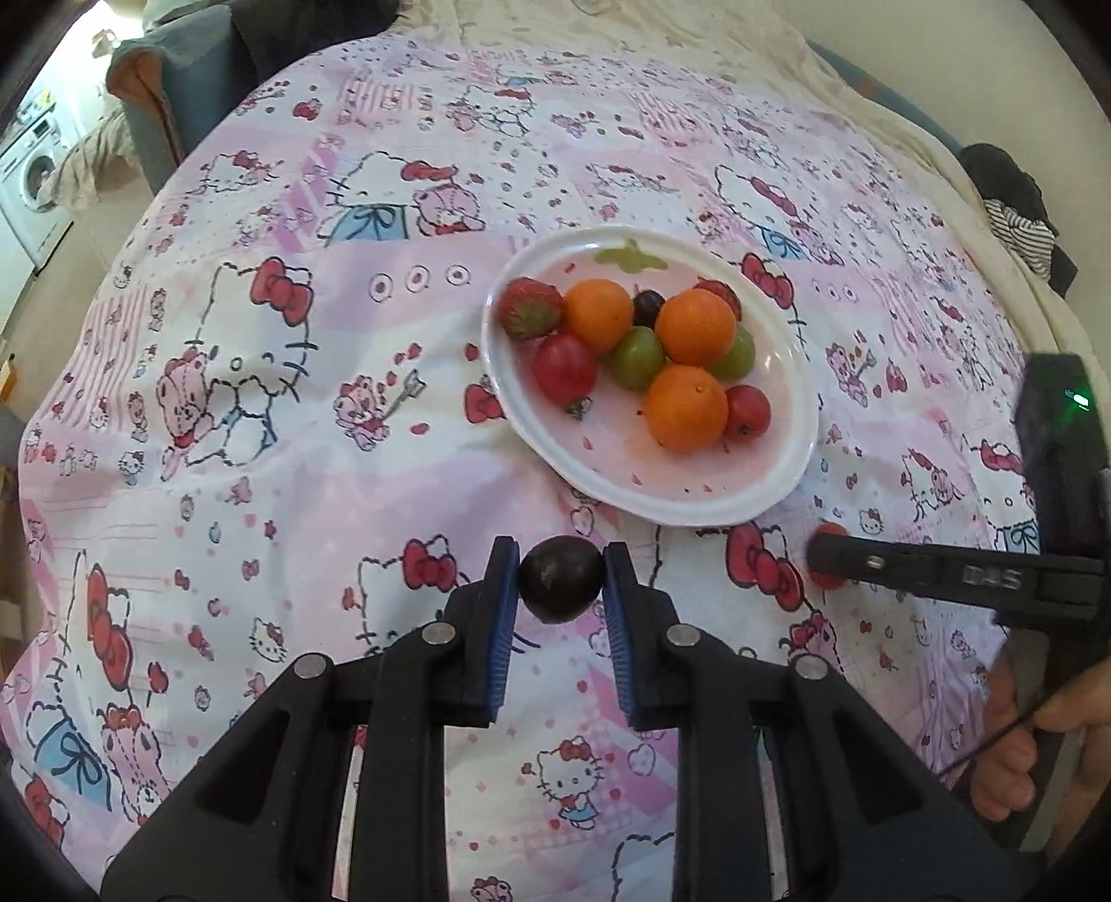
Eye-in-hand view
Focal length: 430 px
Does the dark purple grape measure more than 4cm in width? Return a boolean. false
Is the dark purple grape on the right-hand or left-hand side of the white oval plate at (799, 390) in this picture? left
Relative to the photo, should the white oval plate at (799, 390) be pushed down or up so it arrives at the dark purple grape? down
